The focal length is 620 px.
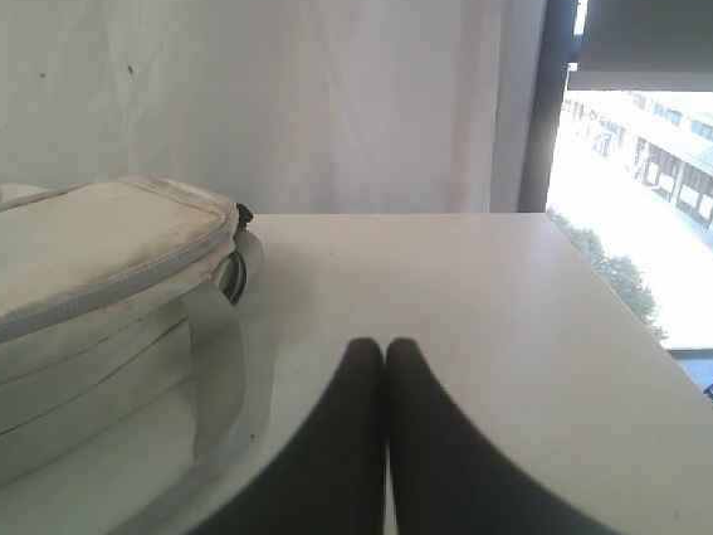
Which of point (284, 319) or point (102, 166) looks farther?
point (102, 166)

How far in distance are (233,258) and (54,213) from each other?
15.8cm

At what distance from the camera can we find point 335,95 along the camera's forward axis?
773 millimetres

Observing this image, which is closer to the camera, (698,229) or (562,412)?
(562,412)

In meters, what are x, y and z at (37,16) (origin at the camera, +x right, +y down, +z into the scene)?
(-0.356, -0.279, 0.690)

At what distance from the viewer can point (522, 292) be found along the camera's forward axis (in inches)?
24.02

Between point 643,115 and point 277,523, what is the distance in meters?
1.335

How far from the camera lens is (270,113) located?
77.3cm

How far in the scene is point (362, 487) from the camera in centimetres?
7.3

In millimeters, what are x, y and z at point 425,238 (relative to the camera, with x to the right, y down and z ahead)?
(82, -34, 727)

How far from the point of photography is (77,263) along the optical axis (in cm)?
42.4

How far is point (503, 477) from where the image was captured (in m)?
0.073

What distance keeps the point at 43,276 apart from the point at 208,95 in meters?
0.406

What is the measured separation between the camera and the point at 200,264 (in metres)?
0.451

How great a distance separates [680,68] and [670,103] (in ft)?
0.677

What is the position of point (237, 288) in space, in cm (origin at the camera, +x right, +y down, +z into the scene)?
(-10.5, 1.9, 55.1)

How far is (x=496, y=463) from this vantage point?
0.251ft

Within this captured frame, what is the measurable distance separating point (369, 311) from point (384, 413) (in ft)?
1.524

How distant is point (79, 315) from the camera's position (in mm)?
379

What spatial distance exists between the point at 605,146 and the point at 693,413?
904 mm

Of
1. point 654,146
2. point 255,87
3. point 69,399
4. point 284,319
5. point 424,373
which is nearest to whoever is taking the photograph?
point 424,373

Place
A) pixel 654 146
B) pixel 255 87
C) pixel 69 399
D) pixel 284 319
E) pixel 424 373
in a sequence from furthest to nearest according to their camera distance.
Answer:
pixel 654 146
pixel 255 87
pixel 284 319
pixel 69 399
pixel 424 373

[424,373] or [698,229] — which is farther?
[698,229]
